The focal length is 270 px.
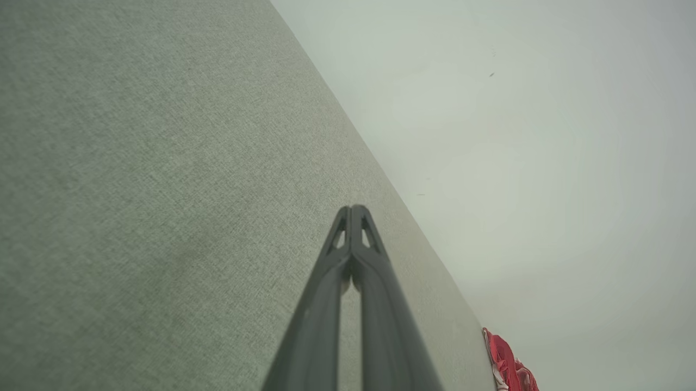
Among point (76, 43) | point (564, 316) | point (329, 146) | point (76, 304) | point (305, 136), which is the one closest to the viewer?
point (76, 304)

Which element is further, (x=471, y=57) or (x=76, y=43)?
(x=471, y=57)

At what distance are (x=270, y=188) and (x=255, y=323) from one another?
0.109 m

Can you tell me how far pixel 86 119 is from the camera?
13.4 cm

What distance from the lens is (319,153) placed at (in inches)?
12.97

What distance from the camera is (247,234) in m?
0.191

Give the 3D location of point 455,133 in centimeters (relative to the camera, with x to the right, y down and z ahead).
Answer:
(23.7, -16.6, 58.7)

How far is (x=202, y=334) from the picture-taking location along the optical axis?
0.142 meters

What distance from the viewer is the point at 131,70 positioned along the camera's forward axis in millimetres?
168

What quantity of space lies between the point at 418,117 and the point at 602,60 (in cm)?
36.3

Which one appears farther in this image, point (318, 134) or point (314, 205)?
point (318, 134)

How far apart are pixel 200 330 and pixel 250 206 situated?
92 mm

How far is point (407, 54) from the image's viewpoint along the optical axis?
1.720 feet

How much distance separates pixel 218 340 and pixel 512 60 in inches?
25.48

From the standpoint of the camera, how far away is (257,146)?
236mm

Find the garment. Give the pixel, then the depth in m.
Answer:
(508, 364), 0.579 m

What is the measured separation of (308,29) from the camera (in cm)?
52.4

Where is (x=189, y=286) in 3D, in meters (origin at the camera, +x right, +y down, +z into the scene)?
(-0.090, 0.045, 0.146)
